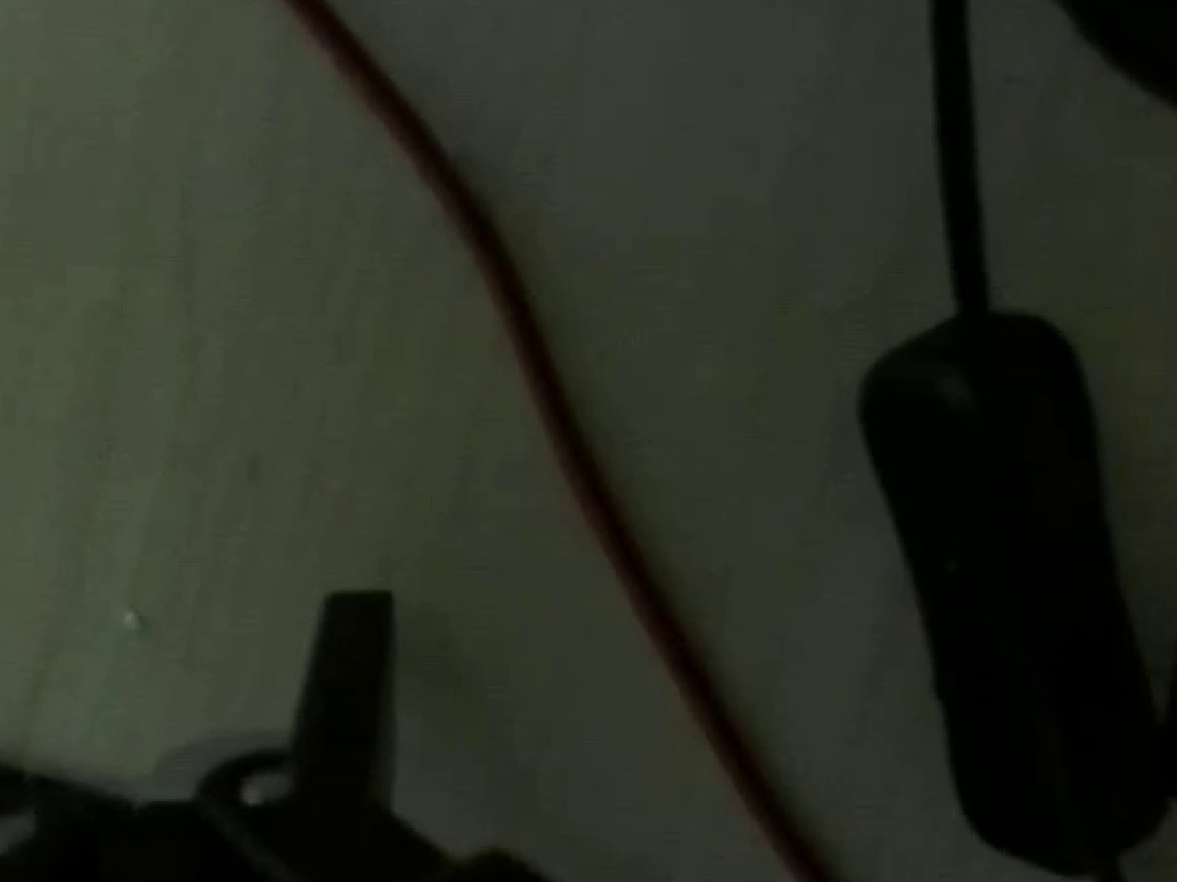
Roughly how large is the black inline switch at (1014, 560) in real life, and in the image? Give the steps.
True size ~ 6.0 cm
Endpoints: (952, 320), (1095, 869)
Size in the image = sqrt((1095 - 952)**2 + (869 - 320)**2) = 567 px
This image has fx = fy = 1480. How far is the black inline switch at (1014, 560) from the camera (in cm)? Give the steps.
Distance = focal length * true size / size in the image = 1480 * 6.0 / 567 = 15.7 cm
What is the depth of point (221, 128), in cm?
15.1
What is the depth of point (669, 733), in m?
0.167
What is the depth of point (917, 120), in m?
0.155
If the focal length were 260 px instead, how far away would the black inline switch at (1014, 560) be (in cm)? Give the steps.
Distance = focal length * true size / size in the image = 260 * 6.0 / 567 = 2.8 cm
